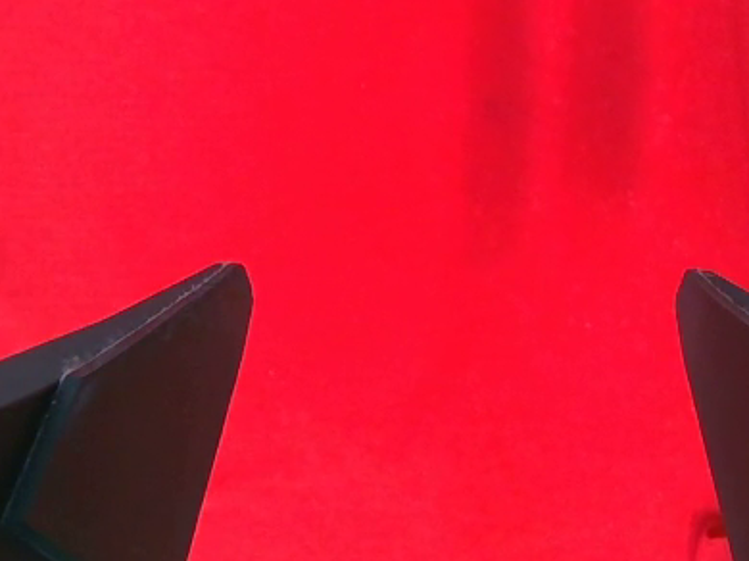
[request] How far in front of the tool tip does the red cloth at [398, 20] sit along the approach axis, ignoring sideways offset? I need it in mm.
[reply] Close to 156 mm.
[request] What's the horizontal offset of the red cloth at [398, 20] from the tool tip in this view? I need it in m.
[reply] About 0.026 m left, I think.
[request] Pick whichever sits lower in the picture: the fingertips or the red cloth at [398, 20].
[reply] The fingertips are lower in the picture.
